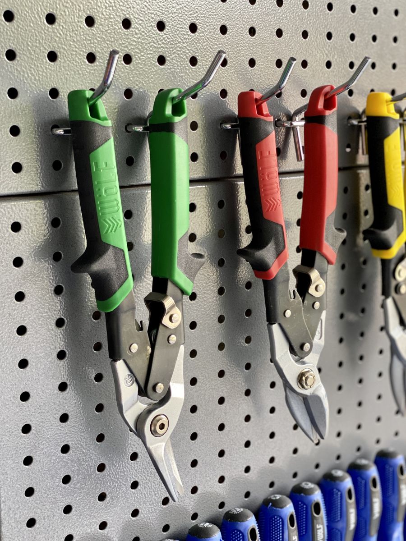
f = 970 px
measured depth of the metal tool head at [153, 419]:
23.2 in
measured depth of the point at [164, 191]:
22.6 in
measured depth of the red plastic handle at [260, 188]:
23.9 in
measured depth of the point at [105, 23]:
23.2 in
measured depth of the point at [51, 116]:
22.6 in
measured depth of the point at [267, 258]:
24.2 in
